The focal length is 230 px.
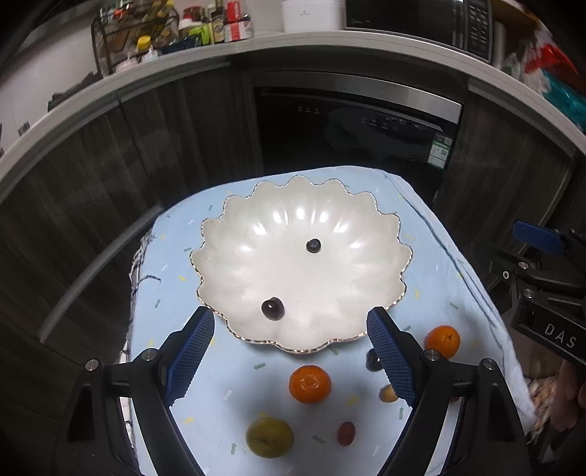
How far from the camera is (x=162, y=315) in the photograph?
0.283 metres

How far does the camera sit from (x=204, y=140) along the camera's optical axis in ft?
1.893

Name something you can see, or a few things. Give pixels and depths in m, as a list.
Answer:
- pale blue cloth (227,395): 0.216 m
- dishwasher (359,125): 0.481 m
- dark cherry-like fruit (273,308): 0.261 m
- small reddish fruit (346,433): 0.170 m
- orange (310,383): 0.197 m
- blueberry (313,245): 0.333 m

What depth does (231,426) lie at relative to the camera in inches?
7.47

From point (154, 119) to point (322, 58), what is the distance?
17.19 inches

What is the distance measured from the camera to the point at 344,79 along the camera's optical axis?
406 mm

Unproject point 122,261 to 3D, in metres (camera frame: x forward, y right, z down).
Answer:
(0.504, -0.467, 0.031)

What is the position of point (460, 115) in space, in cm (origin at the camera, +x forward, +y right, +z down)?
(30.4, 36.1, -28.6)

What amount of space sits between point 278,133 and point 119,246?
585 millimetres

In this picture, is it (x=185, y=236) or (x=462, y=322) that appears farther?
(x=185, y=236)

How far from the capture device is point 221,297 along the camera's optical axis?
0.854 feet

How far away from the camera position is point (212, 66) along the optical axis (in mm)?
445

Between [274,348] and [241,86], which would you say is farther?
[241,86]

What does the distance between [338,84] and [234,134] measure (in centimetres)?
38.1

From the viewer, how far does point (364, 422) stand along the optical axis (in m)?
0.185

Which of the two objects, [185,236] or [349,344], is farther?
[185,236]

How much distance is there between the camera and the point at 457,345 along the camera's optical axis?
0.649 feet

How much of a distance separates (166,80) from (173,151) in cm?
20.2
